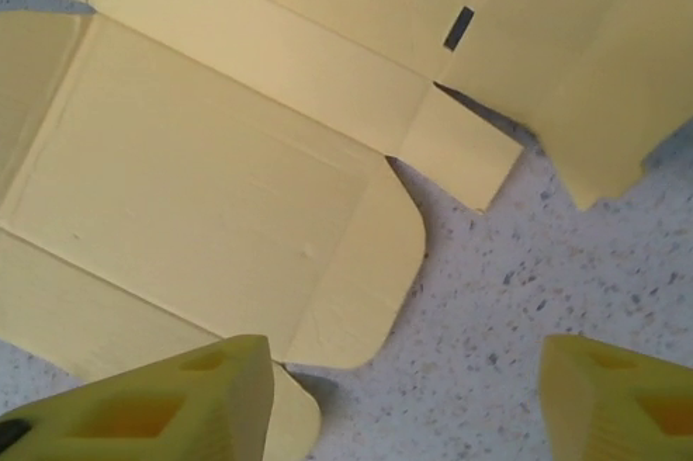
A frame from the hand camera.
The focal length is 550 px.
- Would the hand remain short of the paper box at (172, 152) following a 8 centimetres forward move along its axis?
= Yes.
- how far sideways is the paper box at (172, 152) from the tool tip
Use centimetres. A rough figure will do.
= left: 10
